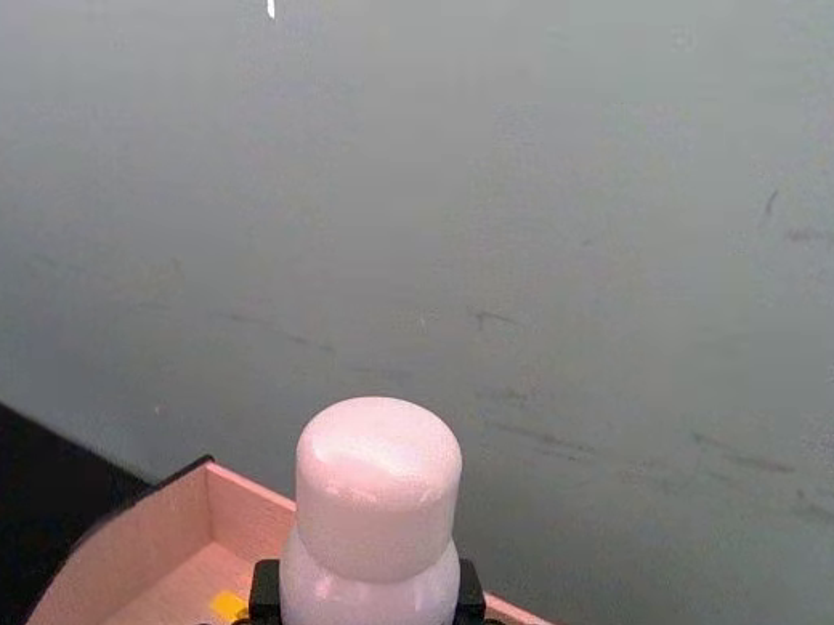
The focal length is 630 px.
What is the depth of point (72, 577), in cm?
29.4
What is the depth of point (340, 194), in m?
0.34
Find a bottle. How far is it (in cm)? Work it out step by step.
Position in the image: (368, 585)
Opposite edges: (281, 558), (458, 561)
Span in the image = sqrt((458 - 281)^2 + (561 - 558)^2) = 177 px
Physical span ≈ 3.9 cm
Depth = focal length * physical span / span in the image = 630 * 3.9 / 177 = 13.9 cm
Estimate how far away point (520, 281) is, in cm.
30.0
